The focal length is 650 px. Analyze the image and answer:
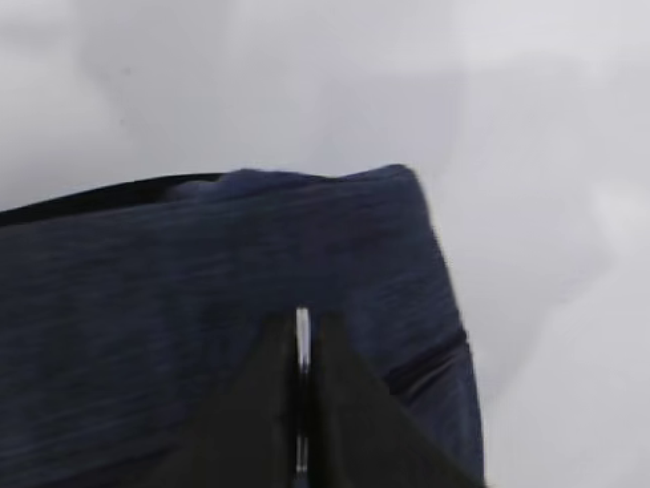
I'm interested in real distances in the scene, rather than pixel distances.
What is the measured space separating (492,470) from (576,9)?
0.249 m

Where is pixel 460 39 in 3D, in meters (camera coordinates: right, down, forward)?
(0.074, -0.112, 0.355)

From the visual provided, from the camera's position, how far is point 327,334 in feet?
0.363

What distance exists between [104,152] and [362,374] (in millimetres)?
272

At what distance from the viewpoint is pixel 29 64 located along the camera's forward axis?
0.334m

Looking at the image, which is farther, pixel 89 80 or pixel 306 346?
pixel 89 80

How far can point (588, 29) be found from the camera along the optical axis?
362 millimetres

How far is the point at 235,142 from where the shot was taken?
0.338 m

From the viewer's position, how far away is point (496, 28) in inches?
14.08

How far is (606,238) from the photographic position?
1.140 feet

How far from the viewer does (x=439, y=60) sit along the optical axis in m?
0.353

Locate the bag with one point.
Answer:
(146, 327)

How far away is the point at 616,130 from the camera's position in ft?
1.167

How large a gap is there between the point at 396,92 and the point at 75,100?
0.169 metres

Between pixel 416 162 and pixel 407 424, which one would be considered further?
pixel 416 162

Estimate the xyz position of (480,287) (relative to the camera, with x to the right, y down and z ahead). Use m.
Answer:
(0.080, 0.022, 0.339)

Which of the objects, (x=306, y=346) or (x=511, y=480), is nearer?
(x=306, y=346)

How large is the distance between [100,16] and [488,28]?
209 millimetres
